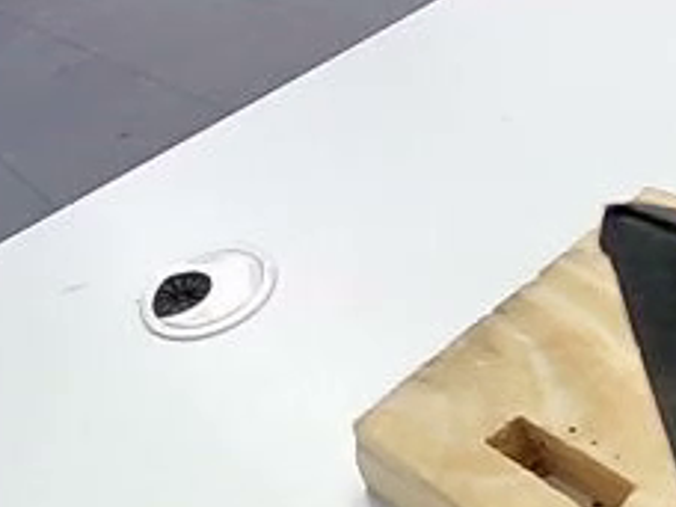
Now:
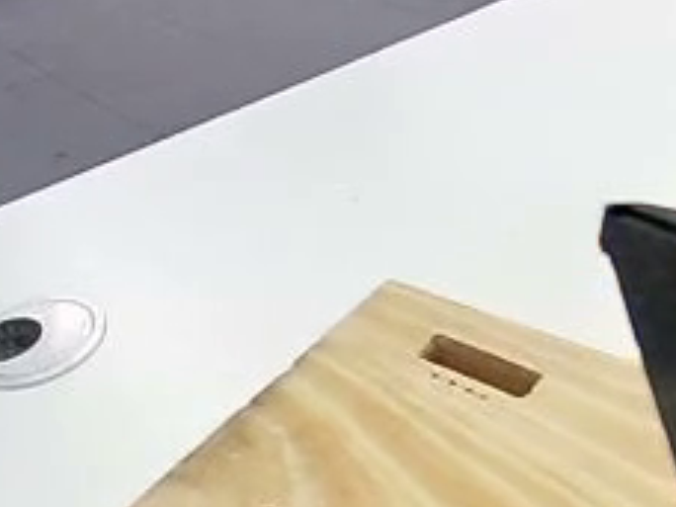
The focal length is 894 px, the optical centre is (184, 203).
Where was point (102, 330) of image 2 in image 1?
[273, 276]
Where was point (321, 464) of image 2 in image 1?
[575, 374]
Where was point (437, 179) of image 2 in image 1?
[584, 88]
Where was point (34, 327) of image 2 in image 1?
[202, 279]
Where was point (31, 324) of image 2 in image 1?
[198, 277]
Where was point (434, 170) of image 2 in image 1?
[579, 80]
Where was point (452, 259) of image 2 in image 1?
[624, 163]
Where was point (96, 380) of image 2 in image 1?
[279, 322]
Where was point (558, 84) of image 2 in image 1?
out of view
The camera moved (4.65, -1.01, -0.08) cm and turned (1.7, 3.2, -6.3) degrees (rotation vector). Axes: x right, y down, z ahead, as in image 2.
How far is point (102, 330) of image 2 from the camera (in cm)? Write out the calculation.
In image 1: (273, 276)
Lens distortion: small
With the camera's turn undone = (273, 276) rotated by (-1.7, -3.2, 6.3) degrees = (213, 309)
Shift in x = 213 - 102 = 111 px
Pixels from centre = 213 - 184 = 29 px
Depth = (focal length × move right - pixels from centre × move ahead) / shift = (894 × 4.65 - 29 × (-0.08)) / 111 = (4157.1 - (-2.32)) / 111 = 4159.42 / 111 = 37.5 cm
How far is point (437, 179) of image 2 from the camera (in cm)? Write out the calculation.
In image 1: (584, 88)
Lens distortion: small
With the camera's turn undone = (584, 88) rotated by (-1.7, -3.2, 6.3) degrees = (533, 158)
Shift in x = 533 - 437 = 96 px
Pixels from centre = 533 - 184 = 349 px
Depth = (focal length × move right - pixels from centre × move ahead) / shift = (894 × 4.65 - 349 × (-0.08)) / 96 = (4157.1 - (-27.92)) / 96 = 4185.02 / 96 = 43.6 cm
